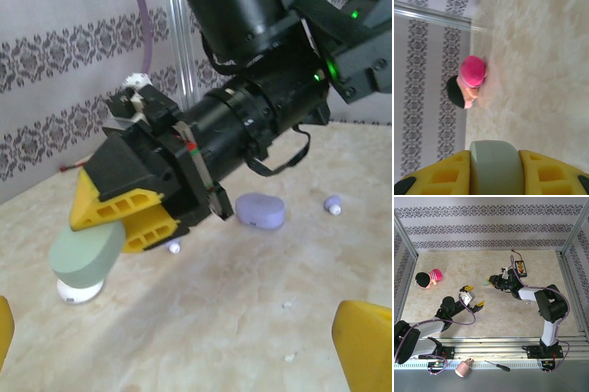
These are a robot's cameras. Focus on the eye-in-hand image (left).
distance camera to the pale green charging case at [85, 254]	7.7 inches.
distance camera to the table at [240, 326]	11.0 inches.
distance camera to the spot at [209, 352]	10.3 inches.
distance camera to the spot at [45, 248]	16.0 inches.
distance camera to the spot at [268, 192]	17.8 inches.
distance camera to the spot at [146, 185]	7.5 inches.
